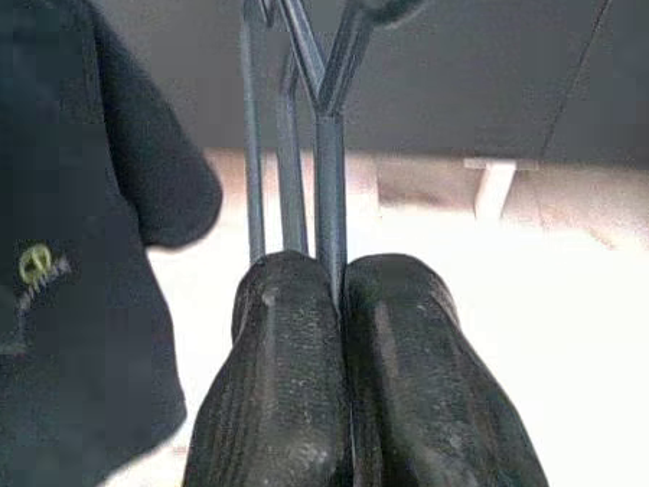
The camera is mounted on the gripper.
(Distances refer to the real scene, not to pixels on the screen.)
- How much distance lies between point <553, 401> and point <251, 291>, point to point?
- 915 mm.
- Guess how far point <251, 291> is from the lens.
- 80 mm.
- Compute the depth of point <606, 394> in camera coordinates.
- 903 mm.
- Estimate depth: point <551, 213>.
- 1107 mm.
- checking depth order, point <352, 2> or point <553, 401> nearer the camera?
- Point <352, 2>.
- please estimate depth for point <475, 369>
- 66 mm.
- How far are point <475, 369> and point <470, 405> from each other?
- 6 mm.
